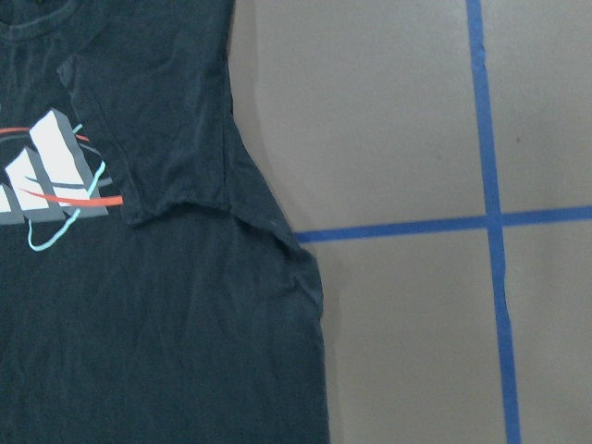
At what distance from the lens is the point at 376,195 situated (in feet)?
1.091

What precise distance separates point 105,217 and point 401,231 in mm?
274

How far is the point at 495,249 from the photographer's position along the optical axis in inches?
12.07

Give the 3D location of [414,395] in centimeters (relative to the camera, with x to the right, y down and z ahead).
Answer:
(8.8, 13.1, 32.0)

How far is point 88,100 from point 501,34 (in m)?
0.366

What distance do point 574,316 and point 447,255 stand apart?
9.2cm

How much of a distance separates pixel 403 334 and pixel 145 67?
1.066ft

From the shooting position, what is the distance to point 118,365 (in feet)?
1.304

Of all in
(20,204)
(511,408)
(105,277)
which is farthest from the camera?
(20,204)

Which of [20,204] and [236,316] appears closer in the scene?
[236,316]

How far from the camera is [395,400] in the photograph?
32.5cm

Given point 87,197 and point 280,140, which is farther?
point 87,197

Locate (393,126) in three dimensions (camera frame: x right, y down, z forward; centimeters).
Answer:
(7.4, -7.3, 33.0)

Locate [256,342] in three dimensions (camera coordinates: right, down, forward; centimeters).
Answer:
(-3.4, 10.2, 35.9)

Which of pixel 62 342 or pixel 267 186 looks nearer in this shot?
pixel 267 186

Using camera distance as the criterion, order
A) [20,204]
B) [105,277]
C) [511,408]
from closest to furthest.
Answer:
1. [511,408]
2. [105,277]
3. [20,204]

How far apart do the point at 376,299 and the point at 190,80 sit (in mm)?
247

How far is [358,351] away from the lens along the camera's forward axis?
33.4 cm

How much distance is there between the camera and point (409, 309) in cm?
32.3

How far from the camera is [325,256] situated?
0.344 meters

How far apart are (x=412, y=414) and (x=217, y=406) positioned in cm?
16.2

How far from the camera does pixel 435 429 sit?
0.315m

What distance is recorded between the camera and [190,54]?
0.380 metres
